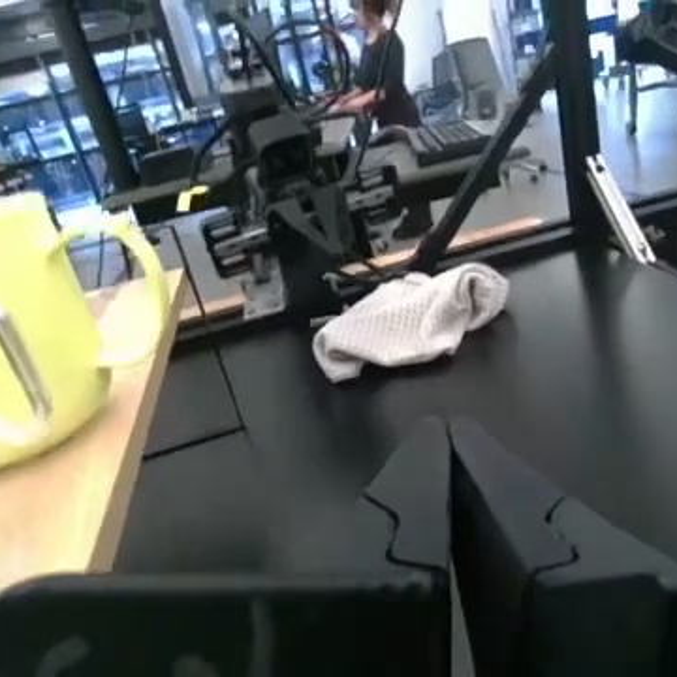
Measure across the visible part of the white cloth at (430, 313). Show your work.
Actual size ~ 20.5 cm
Endpoints: (313, 350), (508, 290)
Size in the image = sqrt((508 - 313)**2 + (350 - 290)**2) = 204 px
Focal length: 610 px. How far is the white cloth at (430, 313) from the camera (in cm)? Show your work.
Distance = focal length * actual size / size in the image = 610 * 20.5 / 204 = 61.3 cm
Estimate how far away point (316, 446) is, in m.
0.474
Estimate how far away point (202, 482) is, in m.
0.463
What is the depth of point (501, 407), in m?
0.468
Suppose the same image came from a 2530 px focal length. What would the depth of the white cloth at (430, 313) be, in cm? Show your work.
Distance = focal length * actual size / size in the image = 2530 * 20.5 / 204 = 254.2 cm
